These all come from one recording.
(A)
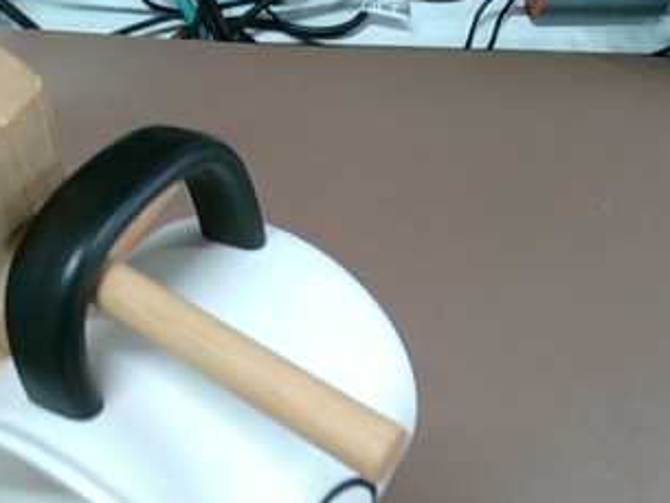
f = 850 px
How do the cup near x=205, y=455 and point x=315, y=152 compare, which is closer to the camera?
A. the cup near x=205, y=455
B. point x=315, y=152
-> A
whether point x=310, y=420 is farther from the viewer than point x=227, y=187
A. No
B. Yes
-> A
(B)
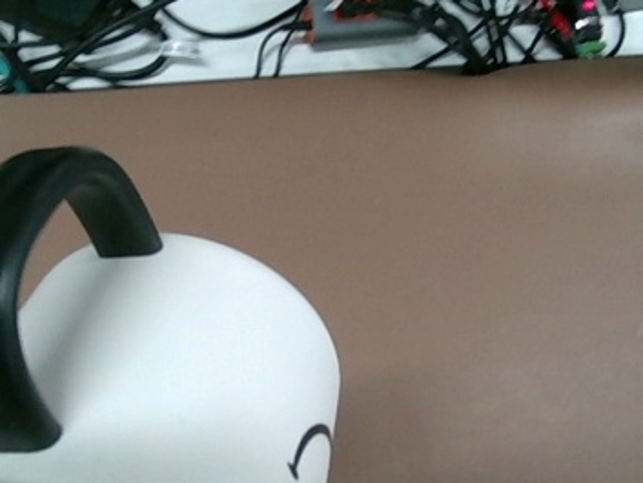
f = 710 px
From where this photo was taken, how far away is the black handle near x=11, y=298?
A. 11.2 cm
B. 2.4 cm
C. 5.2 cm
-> A
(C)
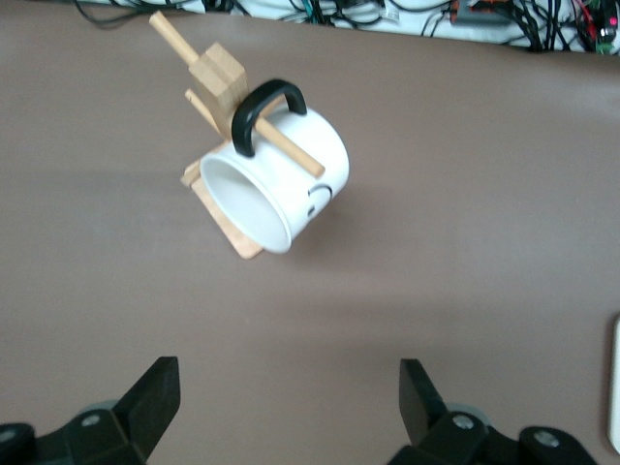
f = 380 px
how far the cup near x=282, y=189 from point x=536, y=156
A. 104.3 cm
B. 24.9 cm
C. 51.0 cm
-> C
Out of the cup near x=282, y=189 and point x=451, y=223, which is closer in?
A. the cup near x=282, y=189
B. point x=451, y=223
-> A
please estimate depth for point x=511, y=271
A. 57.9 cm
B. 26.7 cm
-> A
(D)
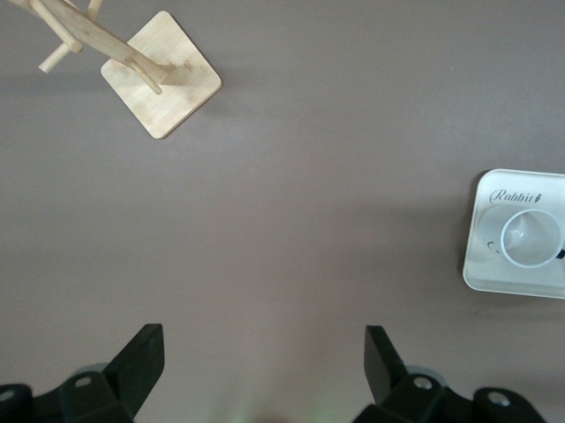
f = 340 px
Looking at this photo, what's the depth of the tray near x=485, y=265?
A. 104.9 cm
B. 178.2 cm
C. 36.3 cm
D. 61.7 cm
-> D
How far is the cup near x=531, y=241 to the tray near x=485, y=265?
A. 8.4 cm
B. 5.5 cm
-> A
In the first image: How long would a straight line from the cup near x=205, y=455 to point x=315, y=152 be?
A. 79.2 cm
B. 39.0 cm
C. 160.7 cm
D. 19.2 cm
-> B
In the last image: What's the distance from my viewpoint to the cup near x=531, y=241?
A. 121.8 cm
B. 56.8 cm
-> B
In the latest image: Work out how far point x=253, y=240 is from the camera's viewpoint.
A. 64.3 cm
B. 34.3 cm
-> A
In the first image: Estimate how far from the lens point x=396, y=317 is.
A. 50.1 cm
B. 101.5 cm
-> A
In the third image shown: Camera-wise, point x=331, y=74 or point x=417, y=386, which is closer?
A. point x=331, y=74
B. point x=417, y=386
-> B
